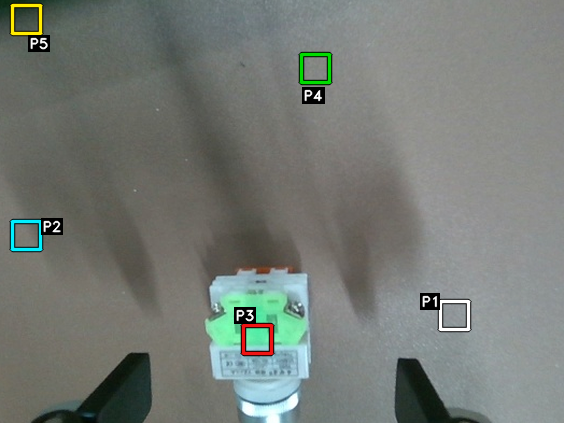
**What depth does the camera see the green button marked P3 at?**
15.3 cm

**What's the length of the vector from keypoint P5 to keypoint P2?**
8.5 cm

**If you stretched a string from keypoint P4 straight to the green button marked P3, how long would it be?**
10.3 cm

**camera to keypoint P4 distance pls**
15.7 cm

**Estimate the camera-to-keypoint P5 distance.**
16.1 cm

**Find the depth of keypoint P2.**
18.0 cm

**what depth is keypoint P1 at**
17.2 cm

